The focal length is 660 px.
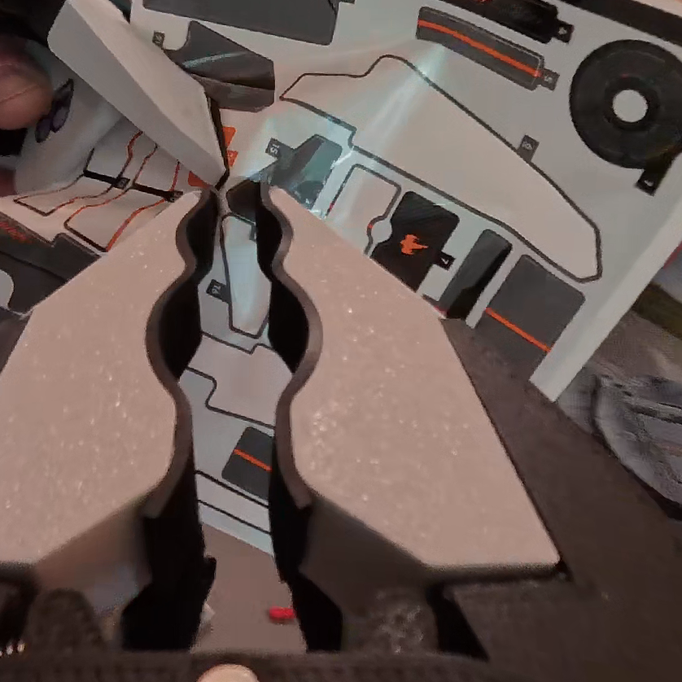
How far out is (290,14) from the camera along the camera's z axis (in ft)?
0.493

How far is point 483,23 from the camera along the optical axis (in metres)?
0.141

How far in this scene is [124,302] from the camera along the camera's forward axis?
0.305 feet

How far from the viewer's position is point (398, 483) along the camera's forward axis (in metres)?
0.076

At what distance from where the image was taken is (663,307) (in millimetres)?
473

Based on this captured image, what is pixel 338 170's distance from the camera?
0.489ft

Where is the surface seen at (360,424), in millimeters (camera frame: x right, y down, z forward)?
(1, 9, 82)

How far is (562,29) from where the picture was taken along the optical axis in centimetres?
13.9

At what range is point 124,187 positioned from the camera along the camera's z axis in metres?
0.163

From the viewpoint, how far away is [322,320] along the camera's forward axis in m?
0.096

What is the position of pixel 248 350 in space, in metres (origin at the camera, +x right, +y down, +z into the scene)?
(-0.022, 0.001, 0.144)
